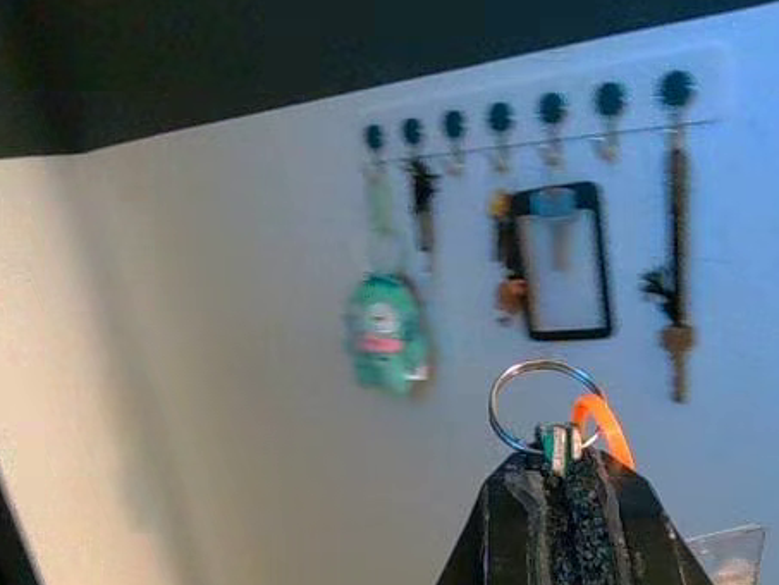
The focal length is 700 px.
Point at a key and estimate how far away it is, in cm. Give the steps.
Position in the image: (678, 338)
Edges: (679, 324), (679, 401)
Size in pixels = 401 - 324 = 77 px
True size ≈ 4.8 cm
Depth = focal length × true size / size in pixels = 700 × 4.8 / 77 = 43.6 cm
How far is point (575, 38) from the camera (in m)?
0.431
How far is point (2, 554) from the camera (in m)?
0.833
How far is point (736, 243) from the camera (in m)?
0.394
